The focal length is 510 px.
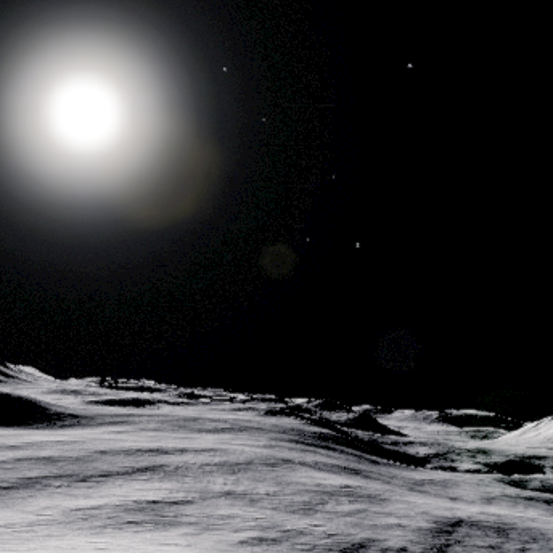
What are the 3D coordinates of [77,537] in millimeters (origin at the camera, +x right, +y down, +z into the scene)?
(-14432, 19847, 38884)

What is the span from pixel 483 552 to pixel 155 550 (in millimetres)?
27883

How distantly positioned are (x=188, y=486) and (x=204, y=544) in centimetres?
2669

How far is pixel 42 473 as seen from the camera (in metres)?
69.3

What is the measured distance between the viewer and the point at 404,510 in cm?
5546

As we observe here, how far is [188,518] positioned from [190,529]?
15.4 ft

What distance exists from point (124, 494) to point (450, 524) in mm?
35840

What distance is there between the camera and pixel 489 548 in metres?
43.2

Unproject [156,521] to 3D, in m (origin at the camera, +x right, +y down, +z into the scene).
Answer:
(-10.29, 22.23, 45.69)

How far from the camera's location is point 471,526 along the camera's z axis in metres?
50.5

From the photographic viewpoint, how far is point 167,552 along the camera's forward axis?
34006mm

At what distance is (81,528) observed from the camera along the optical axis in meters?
43.2

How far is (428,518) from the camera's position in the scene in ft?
172

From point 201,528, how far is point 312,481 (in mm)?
30213

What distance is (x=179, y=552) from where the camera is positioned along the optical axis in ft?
112

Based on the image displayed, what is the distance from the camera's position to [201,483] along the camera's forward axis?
65474 millimetres

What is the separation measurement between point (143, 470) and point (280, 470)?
20.0 meters

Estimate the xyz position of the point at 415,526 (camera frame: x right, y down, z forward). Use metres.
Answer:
(14.08, 25.54, 48.82)
